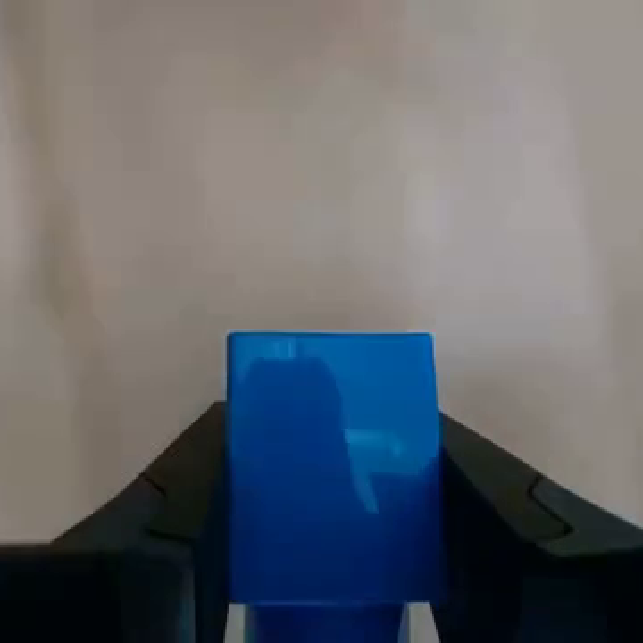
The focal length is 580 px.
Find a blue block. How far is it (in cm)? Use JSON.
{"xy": [333, 402], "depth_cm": 8.2}
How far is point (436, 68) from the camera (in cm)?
15.4
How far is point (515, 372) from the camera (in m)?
0.15
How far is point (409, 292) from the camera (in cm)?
15.4
